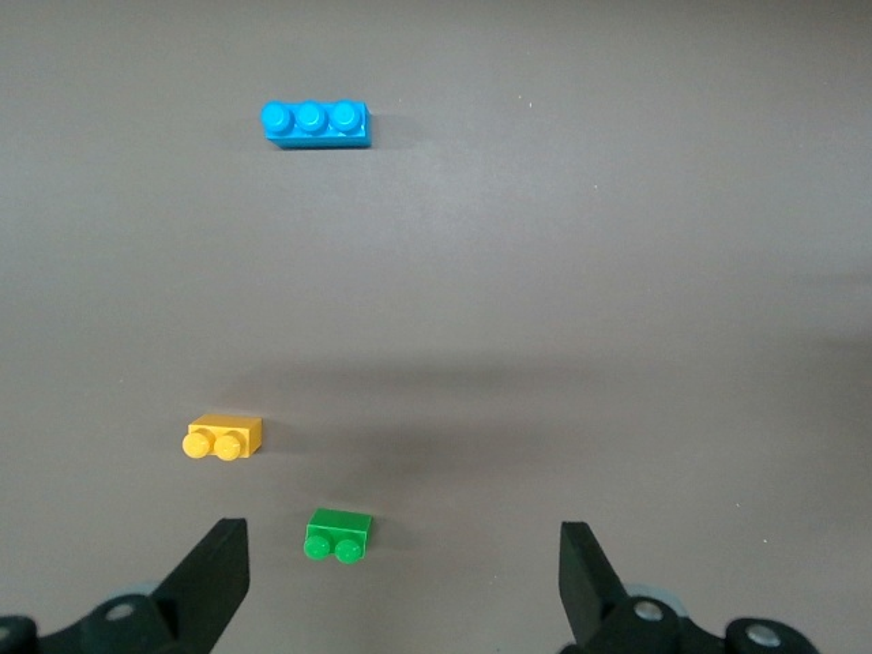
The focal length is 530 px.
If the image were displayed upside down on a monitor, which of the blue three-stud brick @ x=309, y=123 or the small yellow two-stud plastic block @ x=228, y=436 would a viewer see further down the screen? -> The blue three-stud brick
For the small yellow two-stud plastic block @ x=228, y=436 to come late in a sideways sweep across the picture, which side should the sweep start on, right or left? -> Right
